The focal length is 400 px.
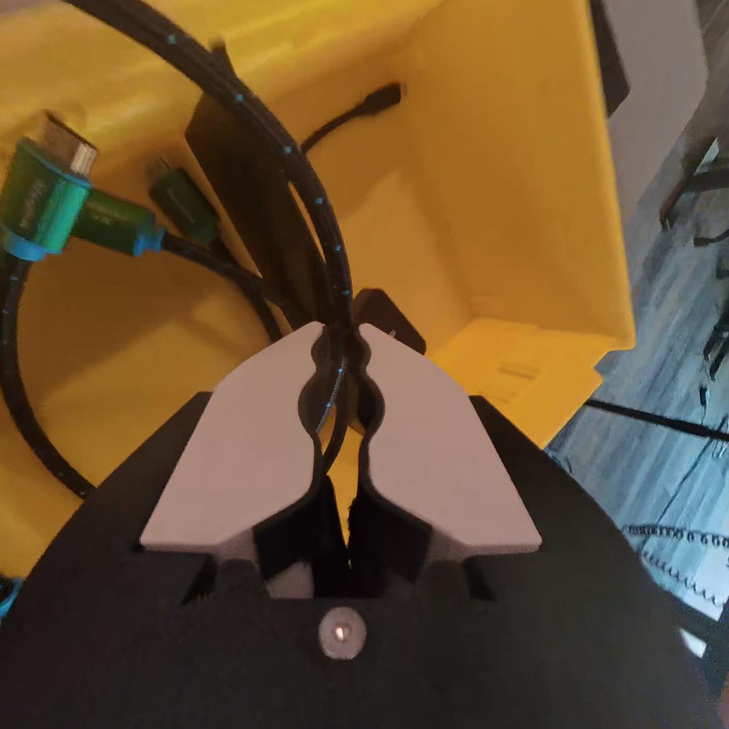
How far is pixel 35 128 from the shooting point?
0.344 ft

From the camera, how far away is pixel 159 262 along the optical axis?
0.18 meters

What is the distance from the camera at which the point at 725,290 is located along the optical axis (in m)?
2.51

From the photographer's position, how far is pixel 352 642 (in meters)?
0.05

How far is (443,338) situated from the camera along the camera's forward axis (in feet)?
0.97

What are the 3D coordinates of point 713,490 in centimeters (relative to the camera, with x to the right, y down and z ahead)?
(244.3, 87.6, 303.0)

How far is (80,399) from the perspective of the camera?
178 millimetres

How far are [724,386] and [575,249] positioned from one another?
11.083ft

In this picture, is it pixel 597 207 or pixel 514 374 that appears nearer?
pixel 597 207

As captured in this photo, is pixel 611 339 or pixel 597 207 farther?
pixel 611 339

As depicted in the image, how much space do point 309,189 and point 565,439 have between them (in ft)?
6.44

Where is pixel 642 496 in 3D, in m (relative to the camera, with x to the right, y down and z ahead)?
(1.550, 0.735, 2.392)

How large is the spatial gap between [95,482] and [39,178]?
143 mm

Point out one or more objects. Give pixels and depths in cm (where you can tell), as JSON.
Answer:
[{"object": "flat black box", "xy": [261, 206], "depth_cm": 15.5}, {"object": "thin black cable", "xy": [355, 112]}, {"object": "yellow bin", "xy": [512, 81], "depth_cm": 19.5}]

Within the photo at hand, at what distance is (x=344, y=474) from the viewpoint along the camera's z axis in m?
0.23

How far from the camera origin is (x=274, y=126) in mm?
101

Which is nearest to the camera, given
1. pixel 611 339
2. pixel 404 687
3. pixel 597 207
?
pixel 404 687

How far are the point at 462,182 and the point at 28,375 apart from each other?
24.8 centimetres
